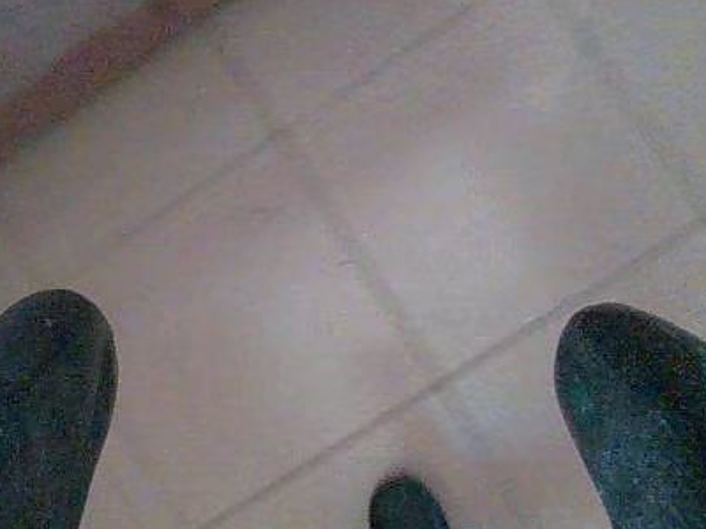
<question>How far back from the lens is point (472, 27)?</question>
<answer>706 mm</answer>
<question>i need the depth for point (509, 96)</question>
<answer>697 mm</answer>
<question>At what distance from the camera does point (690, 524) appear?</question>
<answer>73 mm</answer>
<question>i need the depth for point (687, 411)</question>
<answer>75 mm</answer>
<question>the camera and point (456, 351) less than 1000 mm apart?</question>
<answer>yep</answer>
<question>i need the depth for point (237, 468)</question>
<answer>675 mm</answer>
